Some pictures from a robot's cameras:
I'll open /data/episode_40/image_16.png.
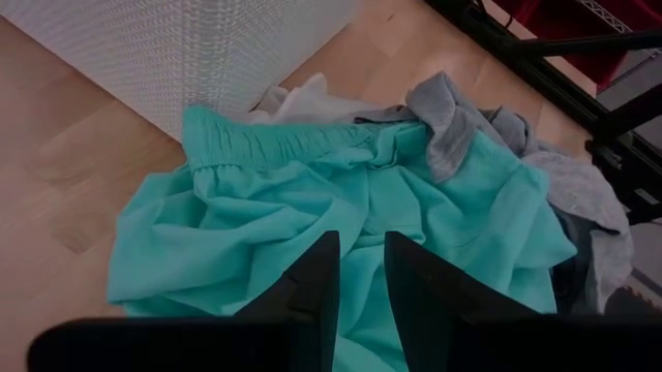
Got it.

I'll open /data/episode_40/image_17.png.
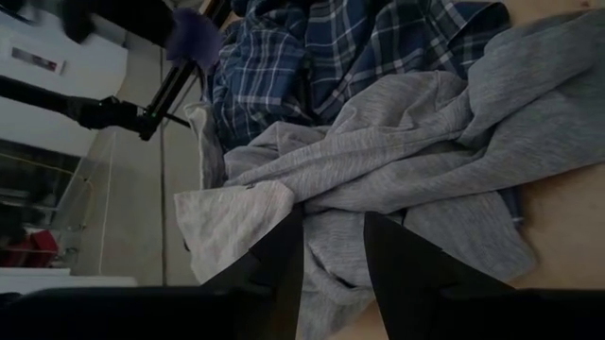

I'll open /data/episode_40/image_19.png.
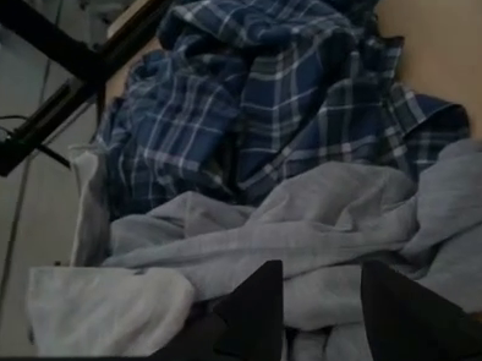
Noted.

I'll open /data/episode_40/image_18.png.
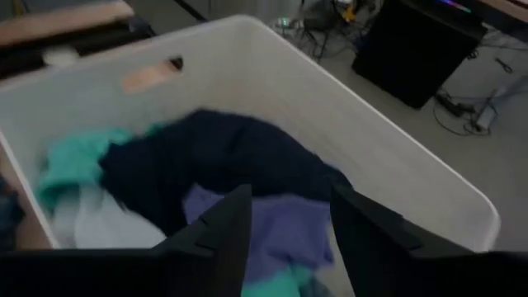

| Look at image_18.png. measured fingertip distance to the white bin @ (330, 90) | 0.254 m. |
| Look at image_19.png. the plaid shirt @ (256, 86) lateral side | Left. |
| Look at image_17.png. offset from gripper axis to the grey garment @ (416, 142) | Right by 0.055 m, up by 0.008 m. |
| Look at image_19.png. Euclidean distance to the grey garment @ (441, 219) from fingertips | 0.105 m. |
